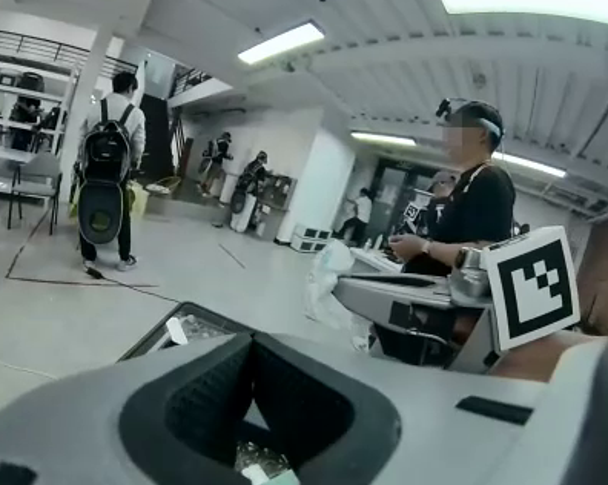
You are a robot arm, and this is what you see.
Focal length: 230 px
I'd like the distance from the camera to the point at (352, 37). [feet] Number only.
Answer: 6.5
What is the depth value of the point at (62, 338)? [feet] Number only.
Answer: 2.7
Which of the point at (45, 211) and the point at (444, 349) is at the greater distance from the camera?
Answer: point at (45, 211)
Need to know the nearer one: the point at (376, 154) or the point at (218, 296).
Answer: point at (218, 296)
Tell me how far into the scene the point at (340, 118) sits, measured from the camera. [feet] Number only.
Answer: 13.9
